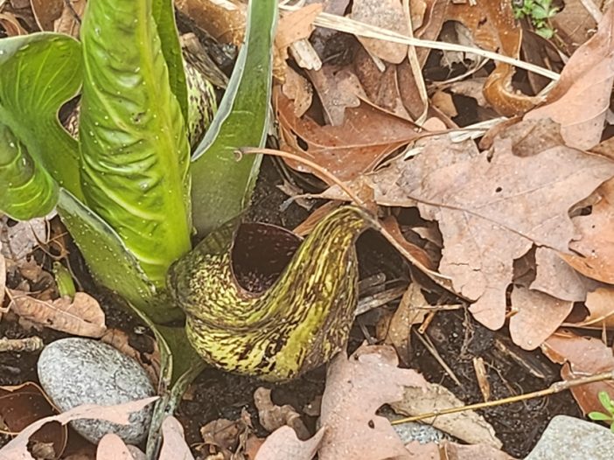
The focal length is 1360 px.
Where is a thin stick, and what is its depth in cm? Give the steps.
Position in the image: (406, 40)
Endpoints: (280, 6), (558, 74)
Size in the image = √((558 - 280)² + (74 - 6)²) = 286 px
Actual size ≈ 15.1 cm
Distance from the camera = focal length × actual size / size in the image = 1360 × 15.1 / 286 = 71.8 cm
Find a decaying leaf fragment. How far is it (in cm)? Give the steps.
Position in the image: (62, 313)
Endpoints: (11, 303), (104, 321)
Size in the image = √((104 - 11)² + (321 - 303)²) = 95 px
Actual size ≈ 4.7 cm
Distance from the camera = focal length × actual size / size in the image = 1360 × 4.7 / 95 = 67.3 cm
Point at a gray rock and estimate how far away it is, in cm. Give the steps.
Position in the image: (95, 385)
Endpoints: (45, 348), (149, 425)
Size in the image = √((149 - 45)² + (425 - 348)²) = 129 px
Actual size ≈ 6.1 cm
Distance from the camera = focal length × actual size / size in the image = 1360 × 6.1 / 129 = 64.3 cm
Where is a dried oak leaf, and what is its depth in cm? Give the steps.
Position in the image: (343, 140)
Endpoints: (280, 133), (416, 136)
Size in the image = √((416 - 280)² + (136 - 133)²) = 136 px
Actual size ≈ 7.1 cm
Distance from the camera = focal length × actual size / size in the image = 1360 × 7.1 / 136 = 71.0 cm
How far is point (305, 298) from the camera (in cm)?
61.5
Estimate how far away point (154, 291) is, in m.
0.642
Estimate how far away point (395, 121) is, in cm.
70.8
